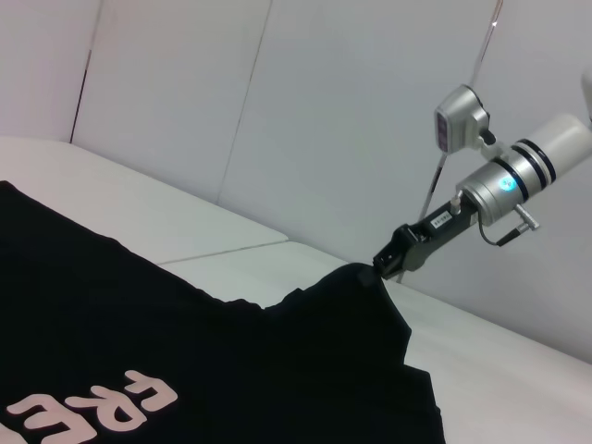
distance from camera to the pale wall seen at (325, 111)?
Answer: Approximately 96.4 centimetres
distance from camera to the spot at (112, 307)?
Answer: Approximately 51.6 centimetres
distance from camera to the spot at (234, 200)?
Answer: Approximately 105.5 centimetres
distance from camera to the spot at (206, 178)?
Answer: Approximately 107.5 centimetres
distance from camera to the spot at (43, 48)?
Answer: Approximately 106.5 centimetres
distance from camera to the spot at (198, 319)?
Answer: Approximately 54.4 centimetres
